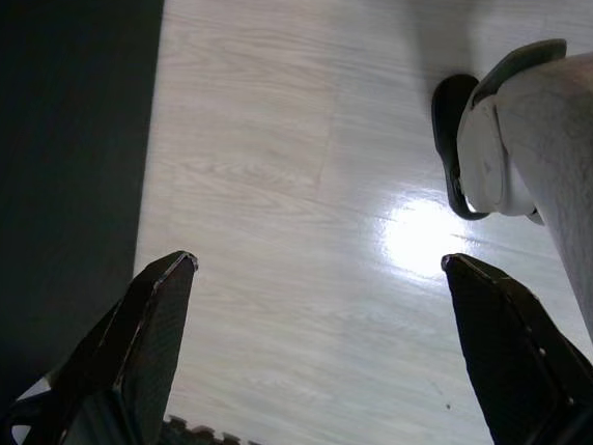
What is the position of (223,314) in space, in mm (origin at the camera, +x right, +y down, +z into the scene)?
(-125, 158, 728)

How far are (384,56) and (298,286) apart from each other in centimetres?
36.4

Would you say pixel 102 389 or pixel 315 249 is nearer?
pixel 102 389

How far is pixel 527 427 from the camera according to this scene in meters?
0.074

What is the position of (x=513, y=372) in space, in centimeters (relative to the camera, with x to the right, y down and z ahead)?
(4.0, 2.8, 7.8)

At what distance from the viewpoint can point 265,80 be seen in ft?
1.934

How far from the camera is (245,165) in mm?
639

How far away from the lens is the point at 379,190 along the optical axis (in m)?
0.605

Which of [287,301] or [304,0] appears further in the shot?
[287,301]

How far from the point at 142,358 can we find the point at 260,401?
2.397 feet

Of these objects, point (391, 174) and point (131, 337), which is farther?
point (391, 174)

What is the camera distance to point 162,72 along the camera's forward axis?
2.053 feet

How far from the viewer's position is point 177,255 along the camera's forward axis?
0.326 feet

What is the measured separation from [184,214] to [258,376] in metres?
0.305

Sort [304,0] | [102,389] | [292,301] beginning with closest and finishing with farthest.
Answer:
[102,389]
[304,0]
[292,301]

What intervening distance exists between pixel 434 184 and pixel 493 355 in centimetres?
52.9

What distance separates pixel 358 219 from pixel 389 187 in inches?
2.60

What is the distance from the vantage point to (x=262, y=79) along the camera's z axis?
23.21 inches

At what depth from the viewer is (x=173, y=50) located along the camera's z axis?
0.614 metres

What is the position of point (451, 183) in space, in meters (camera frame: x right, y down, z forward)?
(0.198, -0.051, 0.540)

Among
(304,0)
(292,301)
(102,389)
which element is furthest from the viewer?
(292,301)

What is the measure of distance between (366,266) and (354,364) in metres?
0.171

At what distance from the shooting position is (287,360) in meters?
0.715
